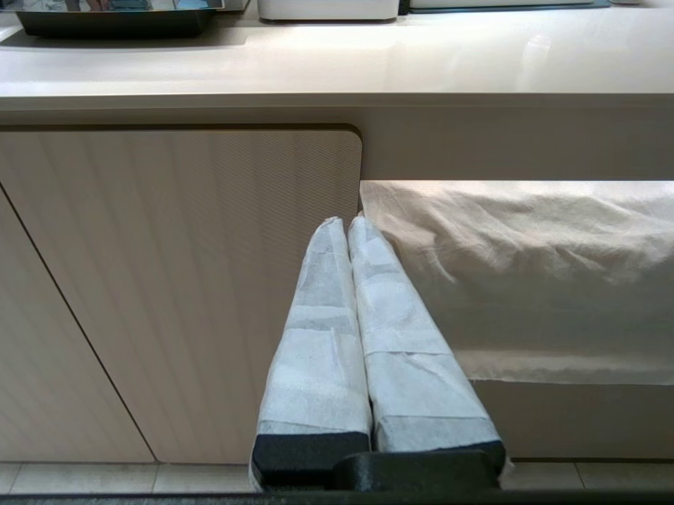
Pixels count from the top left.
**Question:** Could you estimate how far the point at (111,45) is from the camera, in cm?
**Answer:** It's 54.4 cm away.

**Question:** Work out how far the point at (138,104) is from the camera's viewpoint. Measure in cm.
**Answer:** About 44.8 cm.

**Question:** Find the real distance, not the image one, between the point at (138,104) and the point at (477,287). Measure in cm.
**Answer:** approx 61.0 cm

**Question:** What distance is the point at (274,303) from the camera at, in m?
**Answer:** It's about 0.653 m away.

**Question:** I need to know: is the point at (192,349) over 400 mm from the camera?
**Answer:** yes

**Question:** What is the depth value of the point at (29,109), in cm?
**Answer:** Somewhere near 44.5 cm.

